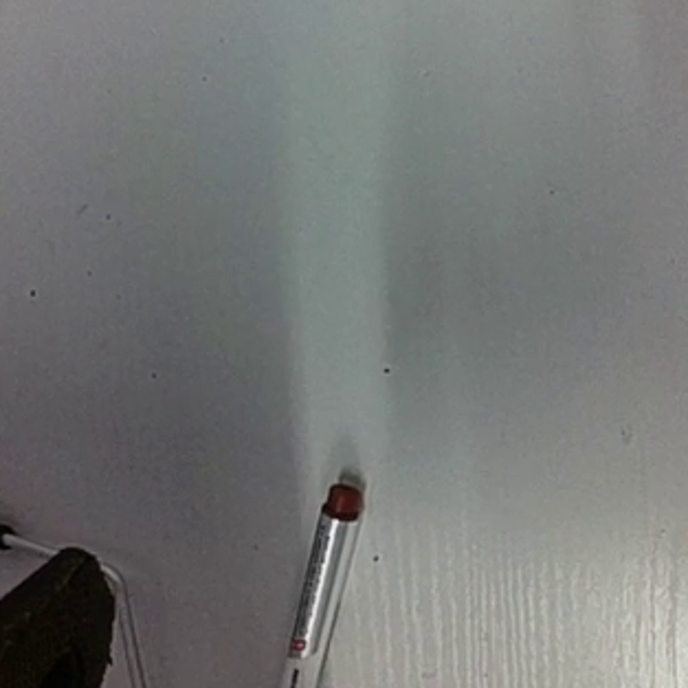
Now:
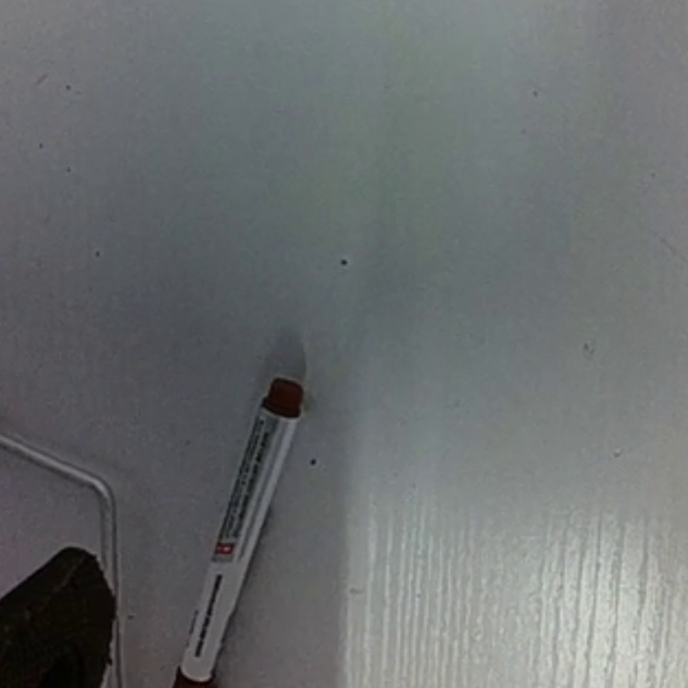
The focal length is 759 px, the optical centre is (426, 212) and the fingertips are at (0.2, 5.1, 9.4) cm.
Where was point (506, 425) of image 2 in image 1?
[554, 511]
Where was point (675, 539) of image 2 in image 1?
out of view
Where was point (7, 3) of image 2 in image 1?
[39, 136]
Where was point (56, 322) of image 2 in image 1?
[112, 443]
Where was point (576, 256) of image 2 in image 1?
[608, 346]
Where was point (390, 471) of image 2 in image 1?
[448, 561]
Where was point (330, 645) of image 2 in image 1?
out of view
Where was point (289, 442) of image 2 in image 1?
[351, 543]
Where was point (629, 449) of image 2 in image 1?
[673, 525]
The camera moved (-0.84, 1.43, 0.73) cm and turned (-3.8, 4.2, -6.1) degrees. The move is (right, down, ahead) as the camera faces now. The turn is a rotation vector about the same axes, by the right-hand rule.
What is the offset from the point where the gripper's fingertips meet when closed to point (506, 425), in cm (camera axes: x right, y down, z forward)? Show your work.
Same point in image 1: (554, 511)
Lens distortion: too large to triangulate
Depth ≈ 18.4 cm
Right of the camera = (x - centre x) · depth / focal length = (506 - 426) · 18.4 / 759 = 1.9 cm
Down from the camera = (y - centre y) · depth / focal length = (425 - 212) · 18.4 / 759 = 5.2 cm
From the fingertips = (right, down, depth) - fingertips = (1.9, 5.2, 18.4) - (0.2, 5.1, 9.4) = (1.7, 0.1, 9.0) cm
Between the fingers? no
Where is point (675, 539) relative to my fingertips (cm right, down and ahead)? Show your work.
Same point in image 1: out of view, so can't triangulate
Depth ≈ 16.9 cm
Right of the camera ≈ 6.2 cm
Down from the camera ≈ 8.1 cm
From the fingertips = (right, down, depth) - fingertips = (6.2, 8.1, 16.9) - (0.2, 5.1, 9.4) = (6.0, 3.0, 7.5) cm
Between the fingers? no
